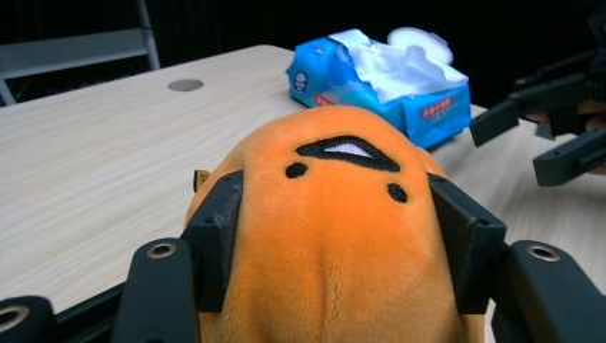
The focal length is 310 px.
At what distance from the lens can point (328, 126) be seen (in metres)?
0.104

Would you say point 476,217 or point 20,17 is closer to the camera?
point 476,217

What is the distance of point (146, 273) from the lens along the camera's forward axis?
60 millimetres

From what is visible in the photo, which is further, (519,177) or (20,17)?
(20,17)

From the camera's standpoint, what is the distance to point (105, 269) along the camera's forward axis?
202 mm

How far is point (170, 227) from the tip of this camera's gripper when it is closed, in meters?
0.165

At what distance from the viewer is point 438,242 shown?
3.13 inches

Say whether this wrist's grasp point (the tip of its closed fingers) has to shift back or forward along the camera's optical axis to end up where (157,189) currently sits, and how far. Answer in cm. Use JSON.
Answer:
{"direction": "forward", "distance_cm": 15.3}

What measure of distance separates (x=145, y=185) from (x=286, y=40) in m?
1.332

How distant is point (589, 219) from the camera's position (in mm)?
263

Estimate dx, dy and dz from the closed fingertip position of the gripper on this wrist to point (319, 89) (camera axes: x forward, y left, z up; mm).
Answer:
(255, -10, 105)

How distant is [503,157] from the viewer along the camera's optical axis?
1.097 ft

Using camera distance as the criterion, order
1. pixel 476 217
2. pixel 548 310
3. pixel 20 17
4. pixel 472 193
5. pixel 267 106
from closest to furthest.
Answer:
pixel 548 310
pixel 476 217
pixel 472 193
pixel 267 106
pixel 20 17

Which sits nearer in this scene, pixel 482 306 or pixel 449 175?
pixel 482 306

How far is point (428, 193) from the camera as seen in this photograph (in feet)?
0.290

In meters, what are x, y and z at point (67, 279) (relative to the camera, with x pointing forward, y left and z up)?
(0.195, 0.149, -0.068)

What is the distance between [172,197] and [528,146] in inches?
15.24

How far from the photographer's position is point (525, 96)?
0.244m

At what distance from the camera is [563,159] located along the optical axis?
0.593 feet

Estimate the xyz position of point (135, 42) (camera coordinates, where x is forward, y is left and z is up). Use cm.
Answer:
(181.7, 99.0, 76.5)

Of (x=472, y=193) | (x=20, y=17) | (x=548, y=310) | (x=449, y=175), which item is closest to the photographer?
(x=548, y=310)

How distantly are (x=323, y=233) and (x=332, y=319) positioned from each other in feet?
0.063

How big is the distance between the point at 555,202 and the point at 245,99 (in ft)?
1.186

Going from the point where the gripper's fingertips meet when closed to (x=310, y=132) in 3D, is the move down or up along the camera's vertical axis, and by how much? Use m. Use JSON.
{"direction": "up", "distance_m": 0.020}

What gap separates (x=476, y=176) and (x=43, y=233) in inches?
14.58

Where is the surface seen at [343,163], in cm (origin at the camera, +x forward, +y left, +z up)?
(9.0, -1.2, 0.2)

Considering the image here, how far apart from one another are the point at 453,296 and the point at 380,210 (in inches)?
1.05
